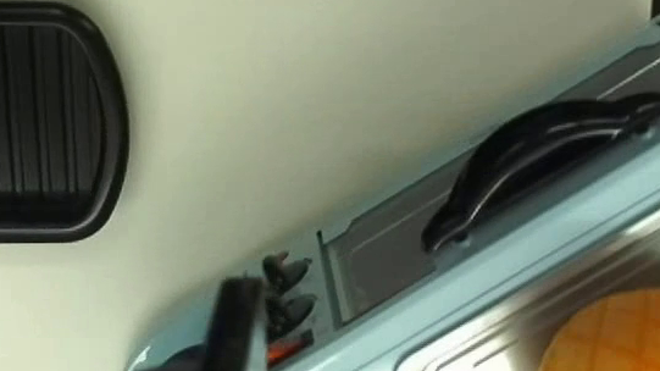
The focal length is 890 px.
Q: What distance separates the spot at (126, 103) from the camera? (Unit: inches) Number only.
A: 22.7
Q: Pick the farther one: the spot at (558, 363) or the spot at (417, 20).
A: spot at (417, 20)
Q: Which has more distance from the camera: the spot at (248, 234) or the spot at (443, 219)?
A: spot at (248, 234)
